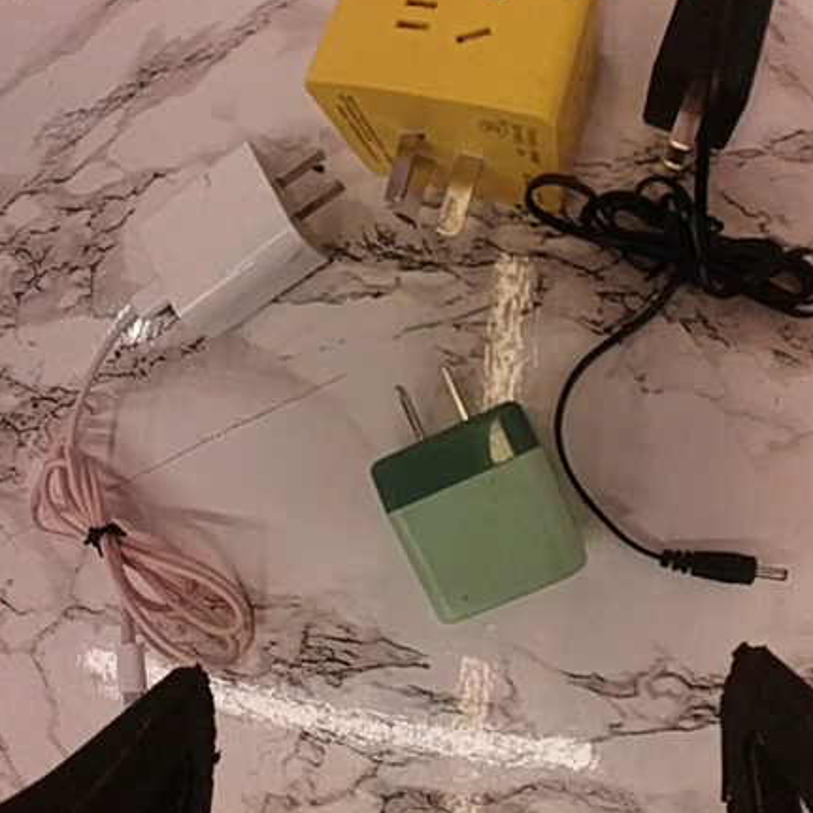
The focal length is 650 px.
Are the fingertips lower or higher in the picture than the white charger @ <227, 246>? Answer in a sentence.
The fingertips are lower in the picture.

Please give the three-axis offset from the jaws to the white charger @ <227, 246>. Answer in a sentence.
It's 6.2 cm left, 4.6 cm up and 10.5 cm forward.

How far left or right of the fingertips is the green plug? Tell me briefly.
0.4 cm right or so.

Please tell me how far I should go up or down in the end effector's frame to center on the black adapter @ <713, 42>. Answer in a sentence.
In the gripper's frame, the vertical correction needed to align with the black adapter @ <713, 42> is 10.2 cm up.

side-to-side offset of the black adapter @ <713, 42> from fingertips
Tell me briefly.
6.6 cm right.

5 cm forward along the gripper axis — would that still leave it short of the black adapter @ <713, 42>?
yes

